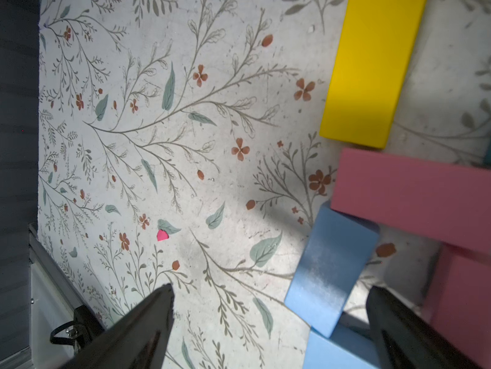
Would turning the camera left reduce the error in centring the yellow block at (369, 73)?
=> no
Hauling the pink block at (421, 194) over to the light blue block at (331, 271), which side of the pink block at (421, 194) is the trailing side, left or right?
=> right
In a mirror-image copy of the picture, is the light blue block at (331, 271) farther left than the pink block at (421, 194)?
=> no
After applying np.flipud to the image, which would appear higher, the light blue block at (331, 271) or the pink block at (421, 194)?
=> the light blue block
